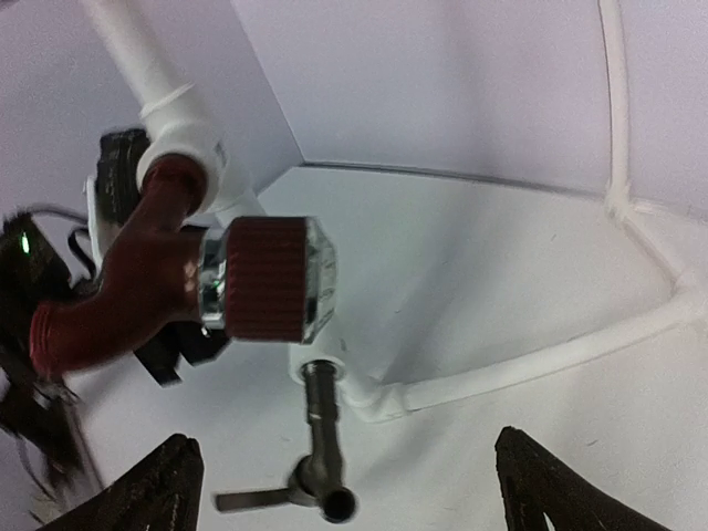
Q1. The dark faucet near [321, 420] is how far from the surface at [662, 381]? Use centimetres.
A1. 30.9

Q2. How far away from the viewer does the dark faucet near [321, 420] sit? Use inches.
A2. 8.3

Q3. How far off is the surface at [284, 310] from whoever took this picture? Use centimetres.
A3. 9.7

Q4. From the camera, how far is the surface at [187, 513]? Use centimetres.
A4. 8.3

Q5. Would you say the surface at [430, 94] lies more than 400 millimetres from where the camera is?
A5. Yes

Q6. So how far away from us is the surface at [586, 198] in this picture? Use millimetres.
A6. 464

